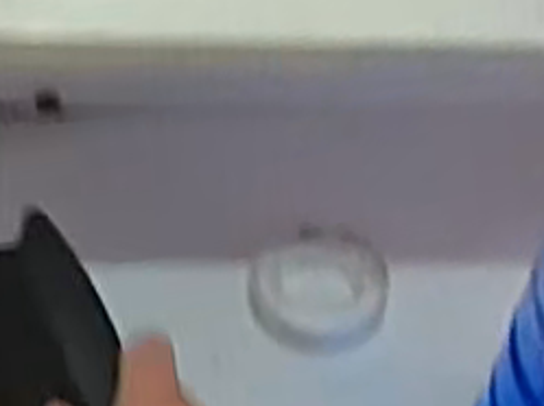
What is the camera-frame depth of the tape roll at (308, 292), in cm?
62.5
